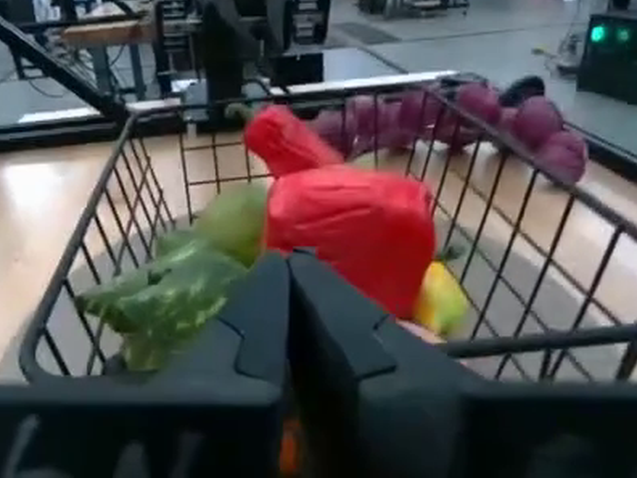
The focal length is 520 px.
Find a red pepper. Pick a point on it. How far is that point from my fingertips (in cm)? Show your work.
Where the fingertips would meet: pixel (293, 277), depth ≈ 10.9 cm
Red pepper: pixel (282, 140), depth ≈ 30.8 cm
Forward = object depth - fingertip depth = 30.8 - 10.9 = 19.9 cm
Right of the fingertips ≈ 1.3 cm
Down from the fingertips ≈ -4.7 cm
Straight-line distance = √(forward² + right² + down²) = √(19.9² + 1.3² + (-4.7)²) = 20.5 cm
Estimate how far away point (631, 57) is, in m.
3.138
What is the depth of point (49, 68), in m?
0.685
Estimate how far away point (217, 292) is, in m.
0.157
